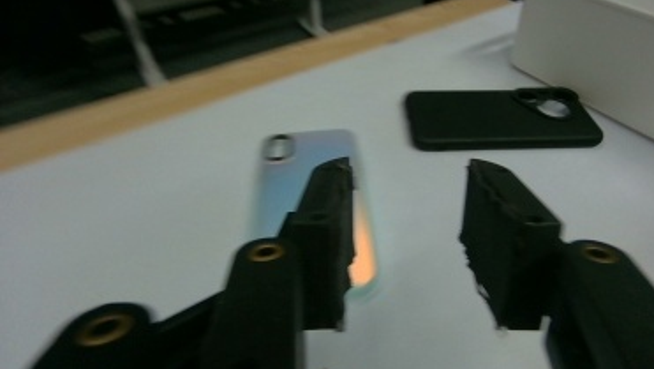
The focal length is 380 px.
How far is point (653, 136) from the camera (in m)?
0.33
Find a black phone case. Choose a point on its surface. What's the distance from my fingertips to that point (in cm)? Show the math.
Where the fingertips would meet: pixel (406, 204), depth ≈ 11.4 cm
Black phone case: pixel (520, 119), depth ≈ 33.0 cm
Ahead = object depth − fingertip depth = 33.0 − 11.4 = 21.6 cm
Right of the fingertips ≈ 11.8 cm
Down from the fingertips ≈ -5.9 cm
Distance = √(ahead² + right² + down²) = √(21.6² + 11.8² + (-5.9)²) = 25.3 cm
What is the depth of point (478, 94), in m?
0.35
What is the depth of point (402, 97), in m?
0.37
